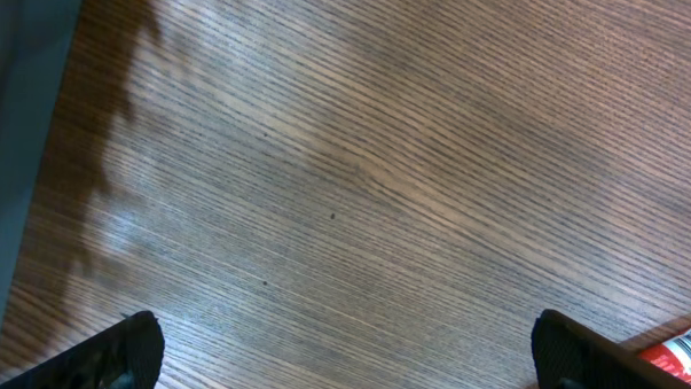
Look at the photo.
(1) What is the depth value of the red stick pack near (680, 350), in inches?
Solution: 6.1 inches.
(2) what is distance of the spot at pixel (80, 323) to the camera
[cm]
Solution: 18.7 centimetres.
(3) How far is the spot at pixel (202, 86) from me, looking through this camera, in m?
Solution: 0.159 metres.
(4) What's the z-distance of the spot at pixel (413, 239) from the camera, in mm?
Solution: 163 millimetres.
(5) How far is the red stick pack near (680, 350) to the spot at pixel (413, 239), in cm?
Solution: 12.3 centimetres.
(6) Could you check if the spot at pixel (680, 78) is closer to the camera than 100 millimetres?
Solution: Nope.
